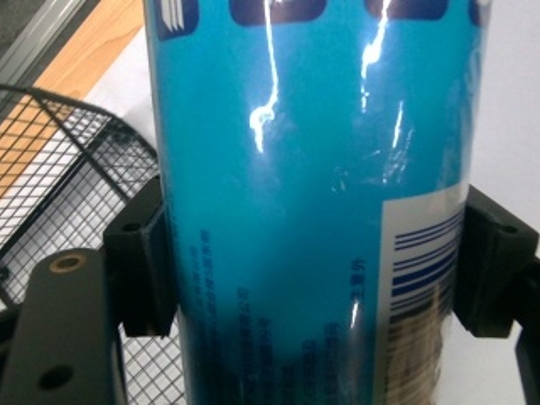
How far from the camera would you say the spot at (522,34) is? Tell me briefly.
About 259 millimeters.
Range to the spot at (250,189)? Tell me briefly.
It's 62 millimeters away.
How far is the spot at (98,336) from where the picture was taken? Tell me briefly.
Maybe 56 millimeters.
